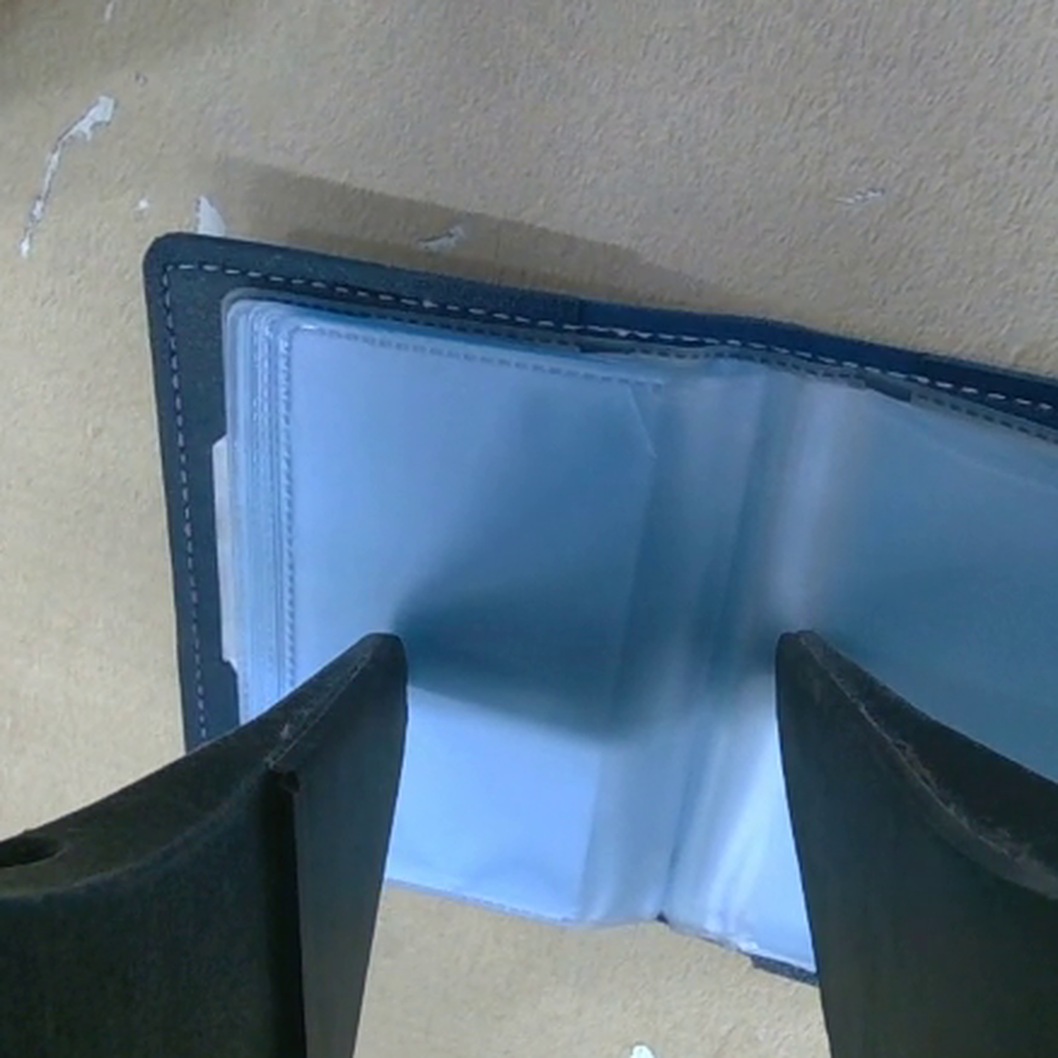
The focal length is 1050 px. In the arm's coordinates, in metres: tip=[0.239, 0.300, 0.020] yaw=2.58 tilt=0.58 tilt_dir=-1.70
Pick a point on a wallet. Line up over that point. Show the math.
Wallet: at (590, 491)
Going straight down, the gripper lands at: (588, 653)
Error right in the picture ≈ 0.001 m
Error up in the picture ≈ 0.024 m
Picture right, in the arm's axes = (cos(yaw), sin(yaw)) = (cos(2.58), sin(2.58)) = (-0.846, 0.533)
Picture up, in the arm's axes = (-sin(yaw), cos(yaw)) = (-0.533, -0.846)
Move = error right · picture right + error up · picture up = 0.001 · (-0.846, 0.533) + 0.024 · (-0.533, -0.846) = (-0.014, -0.020) m
New position = tip + move = (0.239, 0.300) + (-0.014, -0.020) = (0.225, 0.280) m
Distance to move = √((-0.014)² + (-0.020)²) = 0.024 m
Already lined up (within 0.02 m)? 0.024 ≥ 0.02, so no
